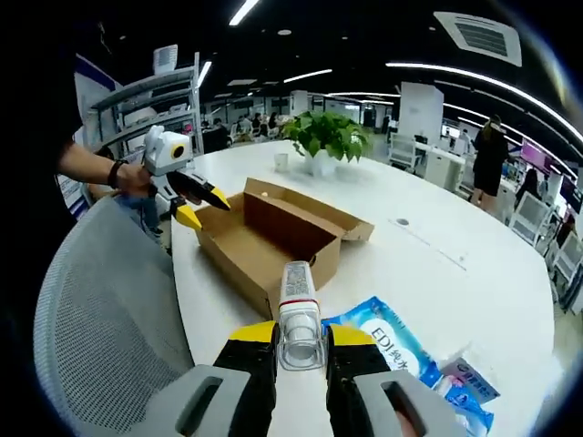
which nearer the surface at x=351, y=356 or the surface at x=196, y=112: the surface at x=351, y=356
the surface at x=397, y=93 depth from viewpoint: 159.8 in
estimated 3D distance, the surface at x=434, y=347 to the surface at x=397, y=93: 251.9 in
